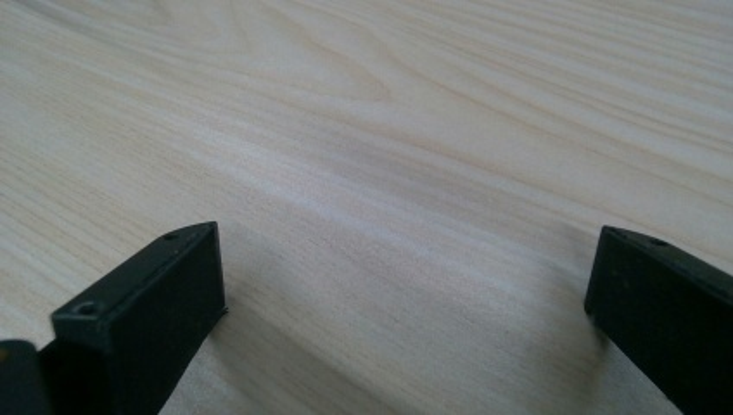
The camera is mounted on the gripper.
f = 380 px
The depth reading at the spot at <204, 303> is 0.07 m.
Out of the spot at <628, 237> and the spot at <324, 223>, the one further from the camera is the spot at <324, 223>.
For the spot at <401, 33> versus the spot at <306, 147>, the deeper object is the spot at <401, 33>.
